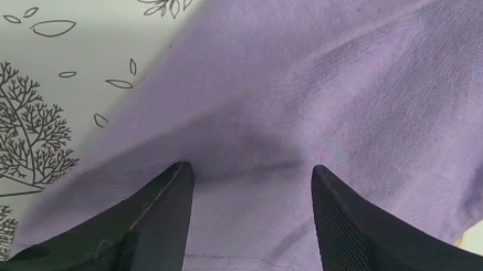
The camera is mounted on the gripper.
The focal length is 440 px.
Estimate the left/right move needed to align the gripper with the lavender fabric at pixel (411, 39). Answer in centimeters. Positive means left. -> -5.4
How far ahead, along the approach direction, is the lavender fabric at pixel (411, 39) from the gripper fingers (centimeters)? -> 3.1
